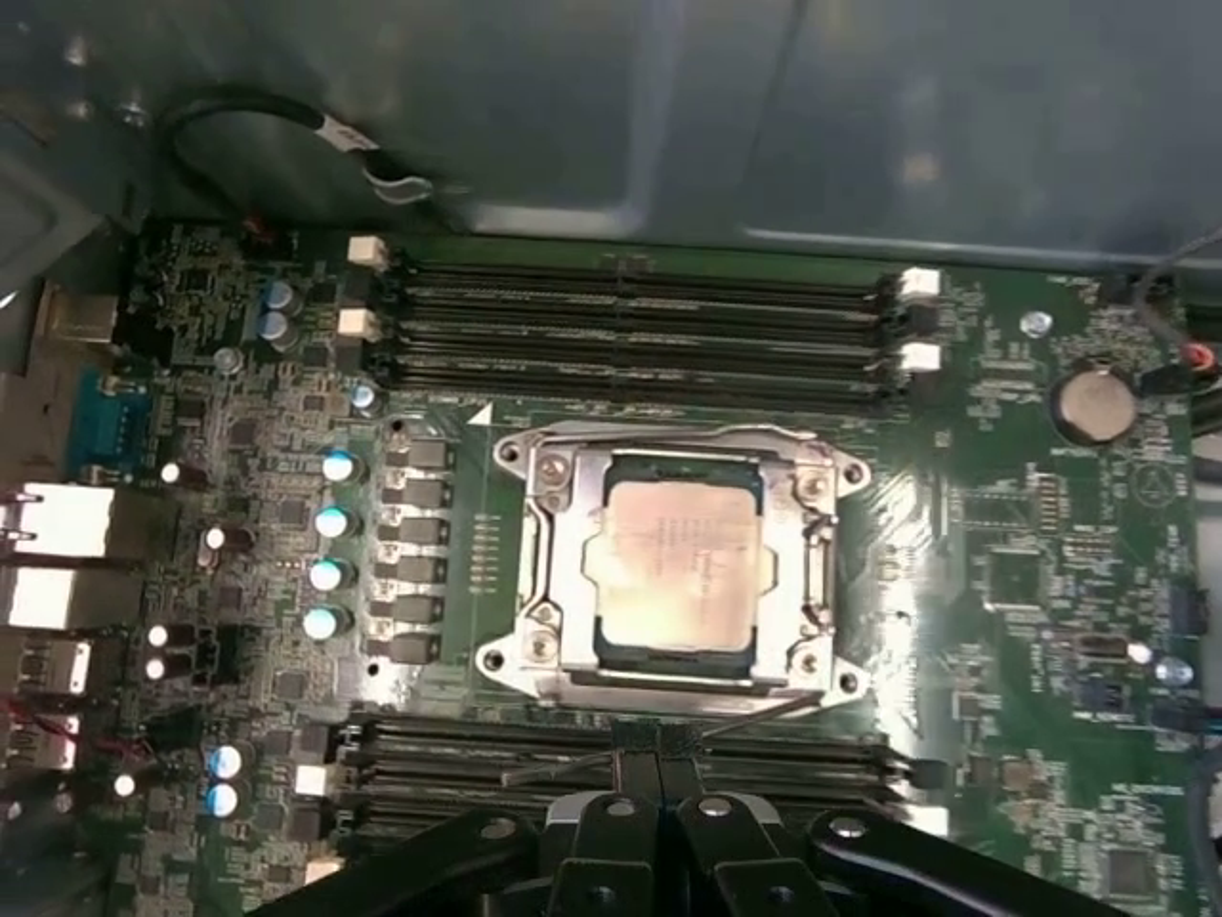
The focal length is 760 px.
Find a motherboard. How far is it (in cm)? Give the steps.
Location: (510, 495)
Endpoints: (146, 571), (1192, 569)
Span in the image = sqrt((1192 - 146)**2 + (571 - 569)**2) = 1046 px
Physical span ~ 28.9 cm
Depth = focal length * physical span / span in the image = 760 * 28.9 / 1046 = 21.0 cm
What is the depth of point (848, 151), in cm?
17.1
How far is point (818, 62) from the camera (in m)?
0.143
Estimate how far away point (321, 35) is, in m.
0.147
